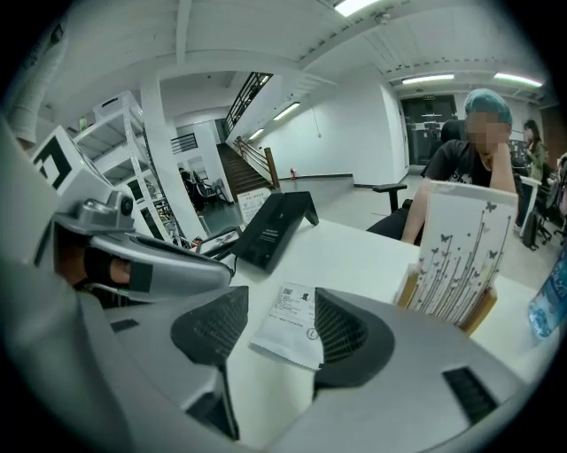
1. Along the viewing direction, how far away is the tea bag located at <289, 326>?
136 mm
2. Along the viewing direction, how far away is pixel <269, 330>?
135 mm
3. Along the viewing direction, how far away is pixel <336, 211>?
2253 mm
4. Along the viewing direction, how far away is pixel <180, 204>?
1281 mm
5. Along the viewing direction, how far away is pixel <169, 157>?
1098 mm
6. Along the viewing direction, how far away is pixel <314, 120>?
3246 mm
